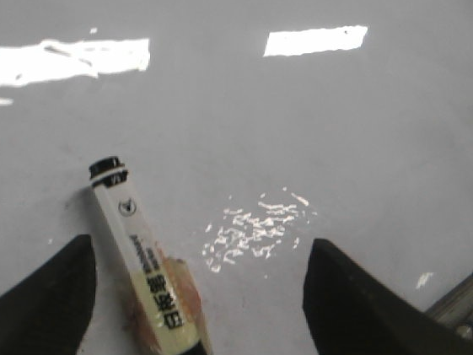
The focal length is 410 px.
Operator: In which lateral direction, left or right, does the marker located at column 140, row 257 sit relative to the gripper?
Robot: left
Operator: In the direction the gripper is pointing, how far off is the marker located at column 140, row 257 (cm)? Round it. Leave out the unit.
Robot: 4
